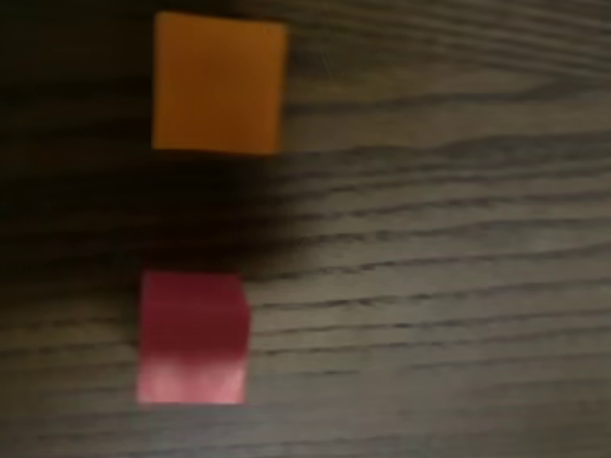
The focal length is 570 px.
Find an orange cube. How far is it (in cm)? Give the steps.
Position in the image: (218, 53)
Opposite edges: (214, 150), (222, 18)
Apparent span = sqrt((222 - 214)**2 + (150 - 18)**2) = 132 px
Actual span ~ 2.5 cm
Depth = focal length * actual span / apparent span = 570 * 2.5 / 132 = 10.8 cm
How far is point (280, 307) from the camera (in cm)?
16.1
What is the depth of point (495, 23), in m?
0.14
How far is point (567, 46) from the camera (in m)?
0.15
